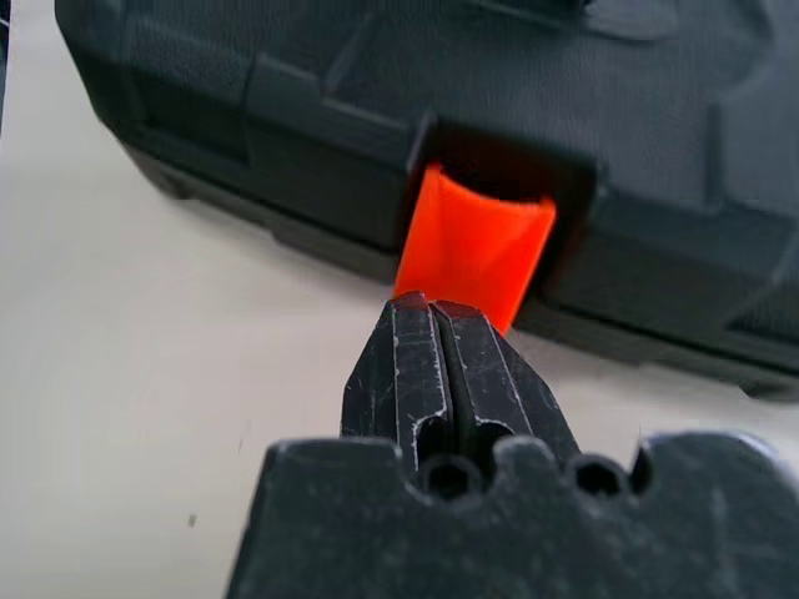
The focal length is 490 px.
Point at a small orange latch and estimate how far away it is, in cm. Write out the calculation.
Pixel: (472, 252)
Edges: (410, 230), (534, 269)
Apparent size = sqrt((534 - 410)^2 + (269 - 230)^2) = 130 px
Physical size: about 2.6 cm
Depth = focal length * physical size / apparent size = 490 * 2.6 / 130 = 9.8 cm
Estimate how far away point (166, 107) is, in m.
0.11
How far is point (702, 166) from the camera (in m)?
0.09
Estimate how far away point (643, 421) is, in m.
0.13
